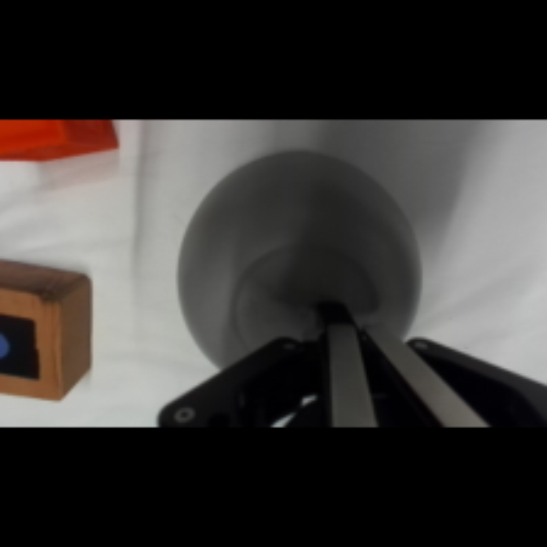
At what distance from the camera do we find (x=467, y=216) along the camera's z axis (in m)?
0.21

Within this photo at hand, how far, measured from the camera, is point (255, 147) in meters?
0.19

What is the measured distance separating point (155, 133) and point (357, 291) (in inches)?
6.36

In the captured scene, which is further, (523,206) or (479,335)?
(479,335)

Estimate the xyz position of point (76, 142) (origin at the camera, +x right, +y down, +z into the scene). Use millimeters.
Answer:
(-105, -72, 157)

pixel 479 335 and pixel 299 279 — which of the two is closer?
pixel 299 279

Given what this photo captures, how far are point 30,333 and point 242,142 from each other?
7.48 inches

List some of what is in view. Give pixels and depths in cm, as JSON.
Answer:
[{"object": "white table", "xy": [489, 184], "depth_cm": 20.3}, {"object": "blue square", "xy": [42, 330], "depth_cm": 19.7}]

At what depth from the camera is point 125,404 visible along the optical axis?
0.855 ft

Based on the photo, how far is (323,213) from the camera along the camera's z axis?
0.482 feet

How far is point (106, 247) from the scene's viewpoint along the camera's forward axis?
215 millimetres

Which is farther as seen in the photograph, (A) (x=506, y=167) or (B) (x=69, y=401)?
(B) (x=69, y=401)

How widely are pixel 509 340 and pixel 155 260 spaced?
29.0cm

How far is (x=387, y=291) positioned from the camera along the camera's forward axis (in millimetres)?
154

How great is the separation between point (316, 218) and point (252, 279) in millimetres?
44

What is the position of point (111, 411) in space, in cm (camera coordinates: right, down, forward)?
(-14.6, 12.0, 26.3)

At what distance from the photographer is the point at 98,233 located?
21.1 cm

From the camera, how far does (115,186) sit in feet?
0.66
